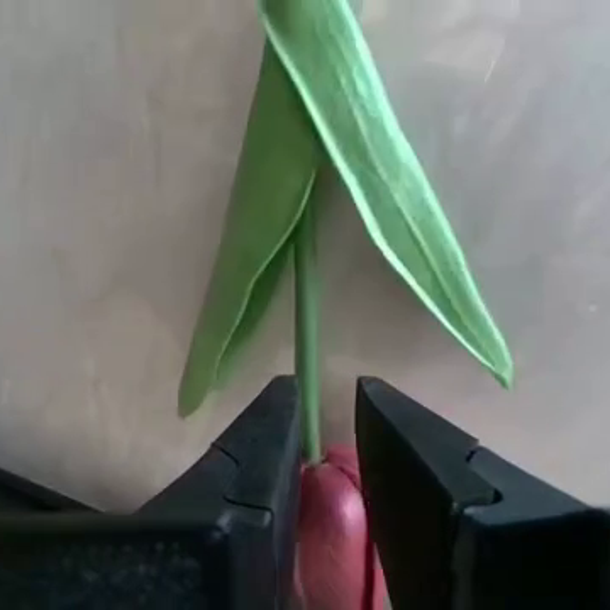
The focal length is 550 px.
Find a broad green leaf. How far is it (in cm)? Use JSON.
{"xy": [314, 33], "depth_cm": 9.9}
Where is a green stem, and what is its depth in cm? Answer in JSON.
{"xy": [305, 273], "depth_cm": 12.2}
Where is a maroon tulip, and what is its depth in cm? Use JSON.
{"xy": [339, 575], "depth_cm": 11.1}
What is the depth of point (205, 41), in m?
0.115
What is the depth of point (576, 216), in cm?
11.3
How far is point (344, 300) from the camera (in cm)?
12.6
